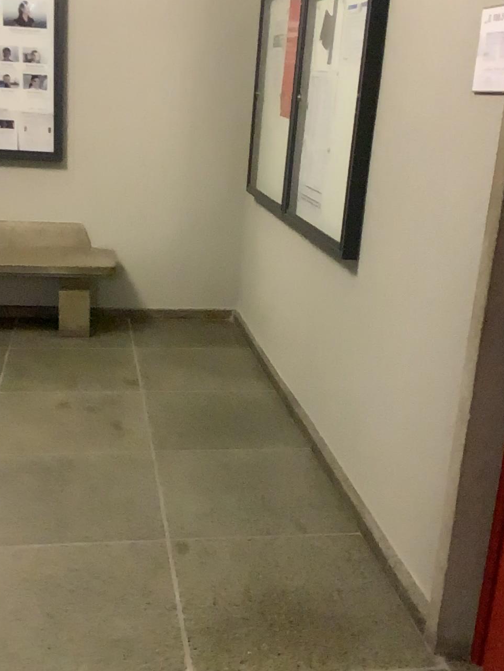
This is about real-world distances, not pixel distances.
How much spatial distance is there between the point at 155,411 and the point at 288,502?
3.08 ft

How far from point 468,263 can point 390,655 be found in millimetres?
1084

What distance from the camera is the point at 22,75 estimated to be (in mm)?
4702

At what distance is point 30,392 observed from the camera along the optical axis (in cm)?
389

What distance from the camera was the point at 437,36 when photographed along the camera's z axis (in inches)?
95.5

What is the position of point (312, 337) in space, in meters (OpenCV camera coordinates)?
(0.26, 0.01, 3.67)

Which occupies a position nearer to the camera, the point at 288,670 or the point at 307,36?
the point at 288,670

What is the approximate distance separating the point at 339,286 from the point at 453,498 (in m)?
1.28

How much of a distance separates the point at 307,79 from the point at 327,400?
149 centimetres

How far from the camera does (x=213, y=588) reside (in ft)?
8.32

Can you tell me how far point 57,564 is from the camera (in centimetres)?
258

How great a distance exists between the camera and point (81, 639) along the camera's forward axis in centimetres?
226

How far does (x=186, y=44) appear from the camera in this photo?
487 centimetres

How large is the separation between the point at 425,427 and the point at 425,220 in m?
0.62

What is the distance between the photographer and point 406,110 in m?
2.67

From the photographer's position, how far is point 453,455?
221 centimetres

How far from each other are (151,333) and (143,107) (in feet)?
4.46

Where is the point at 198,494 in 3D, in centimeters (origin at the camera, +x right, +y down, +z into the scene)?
(-20, 59, 309)

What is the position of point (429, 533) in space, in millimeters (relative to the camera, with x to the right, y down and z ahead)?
(512, 573, 2437)
